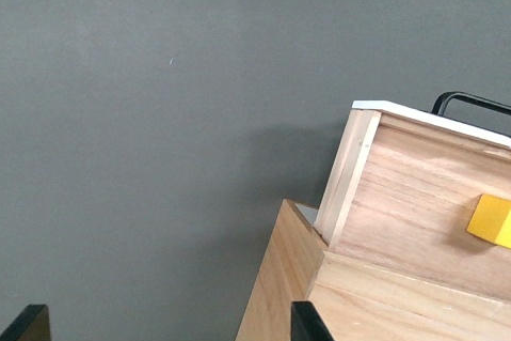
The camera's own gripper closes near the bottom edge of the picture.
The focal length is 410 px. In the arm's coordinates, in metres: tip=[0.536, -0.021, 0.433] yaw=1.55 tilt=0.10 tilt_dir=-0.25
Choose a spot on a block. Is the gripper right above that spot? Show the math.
Block: at (501, 221)
Spot straight below the gripper: (198, 160)
Error right in the picture ≈ 0.331 m
Error up in the picture ≈ -0.046 m
Picture right, in the arm's axes = (cos(yaw), sin(yaw)) = (cos(1.55), sin(1.55)) = (0.021, 1.000)
Picture up, in the arm's axes = (-sin(yaw), cos(yaw)) = (-1.000, 0.021)
Move = error right × picture right + error up × picture up = 0.331 × (0.021, 1.000) + (-0.046) × (-1.000, 0.021) = (0.053, 0.330) m
New position = tip + move = (0.536, -0.021) + (0.053, 0.330) = (0.589, 0.309) m
Length of the move = √(0.053² + 0.330²) = 0.334 m
Lined up (within 0.02 m)? 0.334 ≥ 0.02, so no
